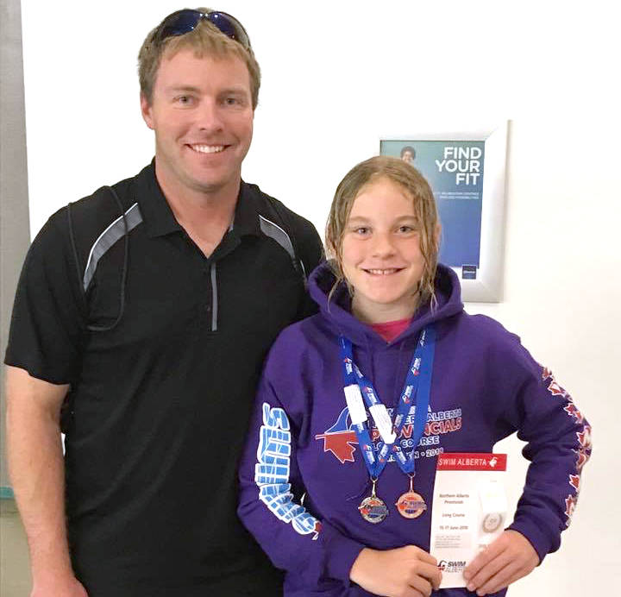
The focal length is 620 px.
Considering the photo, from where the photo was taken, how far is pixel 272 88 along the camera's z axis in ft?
6.62

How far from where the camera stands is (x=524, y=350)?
1227 millimetres

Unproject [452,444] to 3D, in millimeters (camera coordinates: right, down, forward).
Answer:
(262, 270, 1146)

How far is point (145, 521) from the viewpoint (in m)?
1.25

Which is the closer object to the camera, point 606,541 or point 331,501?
point 331,501

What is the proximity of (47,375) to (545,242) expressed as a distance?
1.54 m

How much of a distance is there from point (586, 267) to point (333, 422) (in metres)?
1.24

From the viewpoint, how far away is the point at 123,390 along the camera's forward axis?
1242 mm

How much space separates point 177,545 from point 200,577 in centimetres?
9

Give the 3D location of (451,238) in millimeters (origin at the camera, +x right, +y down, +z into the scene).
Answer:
(457, -194, 2014)

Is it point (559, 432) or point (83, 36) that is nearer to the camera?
point (559, 432)

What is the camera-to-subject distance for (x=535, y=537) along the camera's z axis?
114 centimetres

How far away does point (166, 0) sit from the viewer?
79.0 inches

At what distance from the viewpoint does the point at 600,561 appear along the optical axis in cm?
212

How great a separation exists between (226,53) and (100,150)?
3.35ft

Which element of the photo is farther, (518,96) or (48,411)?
(518,96)

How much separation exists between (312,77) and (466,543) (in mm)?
1481

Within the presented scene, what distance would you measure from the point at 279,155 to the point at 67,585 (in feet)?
4.53

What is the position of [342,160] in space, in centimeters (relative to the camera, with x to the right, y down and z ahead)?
(11, -45, 203)

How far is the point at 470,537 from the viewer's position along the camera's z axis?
1.10 meters

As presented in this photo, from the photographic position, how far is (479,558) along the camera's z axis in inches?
43.2
